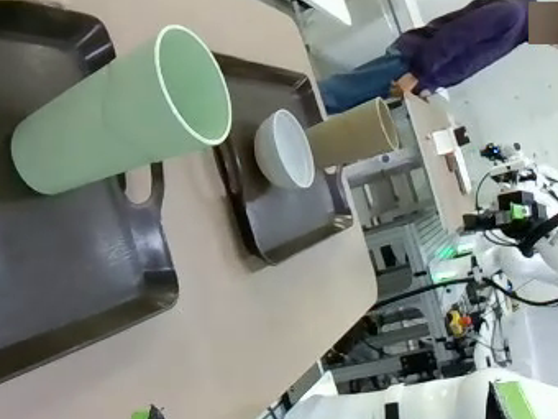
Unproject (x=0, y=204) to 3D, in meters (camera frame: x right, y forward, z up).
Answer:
(-0.232, 0.460, 0.003)

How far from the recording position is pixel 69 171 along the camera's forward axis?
0.46m

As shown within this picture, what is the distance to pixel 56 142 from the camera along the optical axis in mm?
438

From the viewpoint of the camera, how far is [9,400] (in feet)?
1.37

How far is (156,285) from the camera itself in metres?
0.63

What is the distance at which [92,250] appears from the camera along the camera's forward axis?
0.57m

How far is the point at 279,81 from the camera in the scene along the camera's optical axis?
1.08 m

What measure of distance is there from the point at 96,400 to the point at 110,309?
0.09 metres

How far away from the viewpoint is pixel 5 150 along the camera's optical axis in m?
0.48

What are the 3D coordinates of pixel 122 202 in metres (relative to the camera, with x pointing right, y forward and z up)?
(-0.172, 0.639, 0.007)

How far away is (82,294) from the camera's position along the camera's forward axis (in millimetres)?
531

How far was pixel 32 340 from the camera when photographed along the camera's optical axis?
1.463 feet

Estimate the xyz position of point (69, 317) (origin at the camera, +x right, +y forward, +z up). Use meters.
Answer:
(-0.186, 0.501, -0.097)
